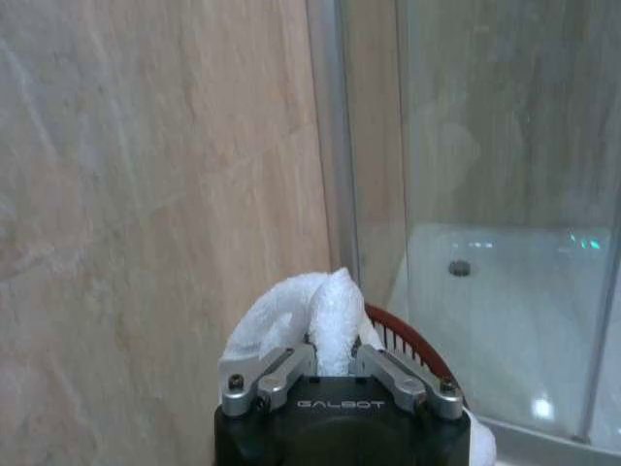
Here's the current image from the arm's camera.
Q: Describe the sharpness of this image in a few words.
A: Slightly soft and grainy
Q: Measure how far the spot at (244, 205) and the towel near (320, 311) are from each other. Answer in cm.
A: Approx. 19.8 centimetres
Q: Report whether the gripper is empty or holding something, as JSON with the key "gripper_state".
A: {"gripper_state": "holding something"}
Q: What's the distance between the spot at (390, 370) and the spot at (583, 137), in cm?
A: Approx. 39.4 centimetres
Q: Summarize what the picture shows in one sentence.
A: A robot gripper marked GALBOT pinches a white towel above a reddish-brown slatted basket, beside a beige marbled wall and a glass-enclosed shower with a white tray.
